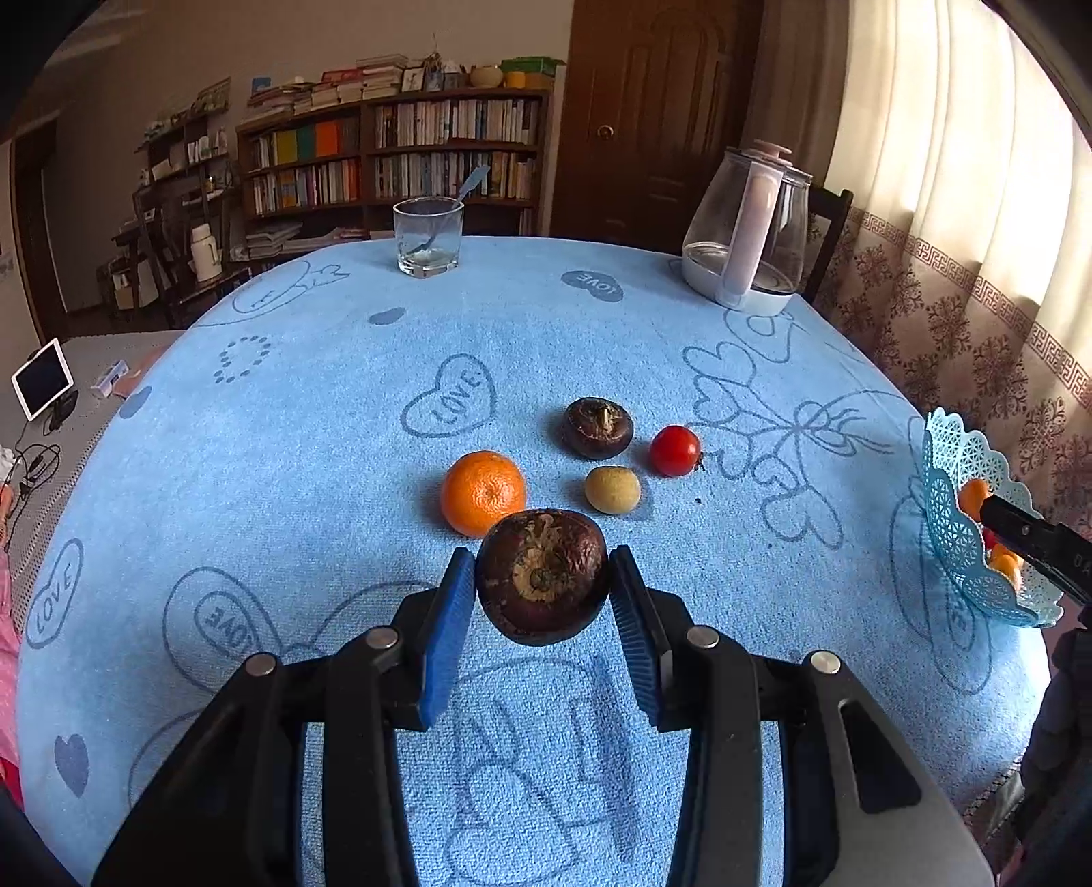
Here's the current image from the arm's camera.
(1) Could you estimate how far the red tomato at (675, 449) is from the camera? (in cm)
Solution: The camera is 22.4 cm from the red tomato at (675, 449).
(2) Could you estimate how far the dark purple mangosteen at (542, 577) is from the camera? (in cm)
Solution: The camera is 11.4 cm from the dark purple mangosteen at (542, 577).
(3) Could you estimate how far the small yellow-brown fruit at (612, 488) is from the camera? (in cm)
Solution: The camera is 19.9 cm from the small yellow-brown fruit at (612, 488).
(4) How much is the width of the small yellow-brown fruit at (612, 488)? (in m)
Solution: It measures about 0.028 m.
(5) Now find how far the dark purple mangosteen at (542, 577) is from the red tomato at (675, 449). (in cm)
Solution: About 13.7 cm, straight-line.
